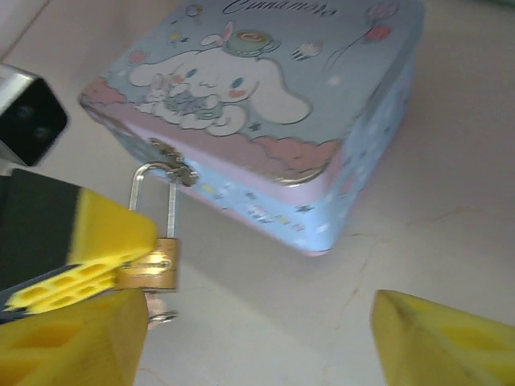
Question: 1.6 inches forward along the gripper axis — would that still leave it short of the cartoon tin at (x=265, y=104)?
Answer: yep

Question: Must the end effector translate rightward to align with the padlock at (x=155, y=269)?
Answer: nope

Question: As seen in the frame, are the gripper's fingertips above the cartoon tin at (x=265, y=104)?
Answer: nope

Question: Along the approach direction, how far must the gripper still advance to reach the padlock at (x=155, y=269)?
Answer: 5.0 centimetres

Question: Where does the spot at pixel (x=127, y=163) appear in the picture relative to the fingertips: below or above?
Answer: above

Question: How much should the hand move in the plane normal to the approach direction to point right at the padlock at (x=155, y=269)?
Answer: 5.0 centimetres to the left, then 2.9 centimetres down

